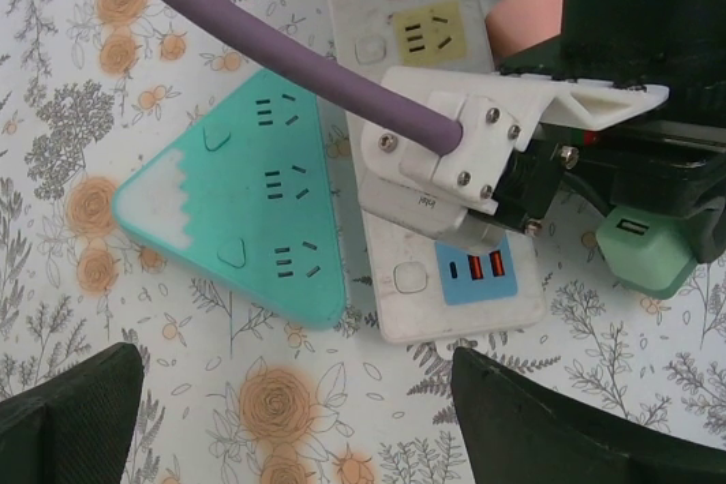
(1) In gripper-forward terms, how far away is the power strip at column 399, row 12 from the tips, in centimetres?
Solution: approx. 21.6 cm
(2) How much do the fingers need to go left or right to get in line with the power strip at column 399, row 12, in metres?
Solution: right 0.055 m
